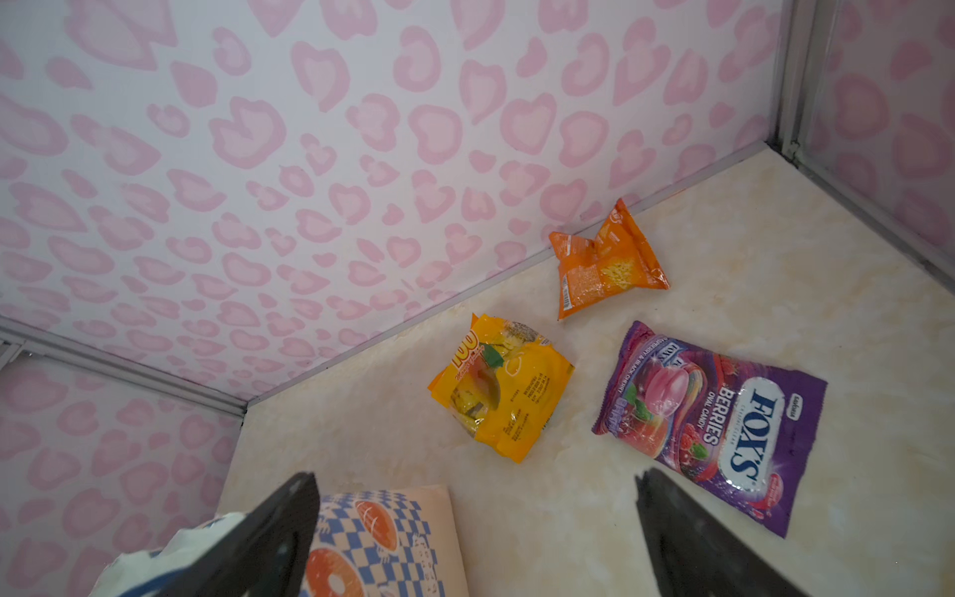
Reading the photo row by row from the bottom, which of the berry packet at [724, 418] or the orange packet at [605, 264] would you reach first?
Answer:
the berry packet
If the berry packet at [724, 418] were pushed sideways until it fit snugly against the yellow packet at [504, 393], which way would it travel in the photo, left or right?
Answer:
left
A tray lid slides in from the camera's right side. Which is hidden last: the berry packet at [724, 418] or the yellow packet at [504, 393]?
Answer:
the yellow packet
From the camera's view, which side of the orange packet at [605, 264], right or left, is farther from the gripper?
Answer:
right
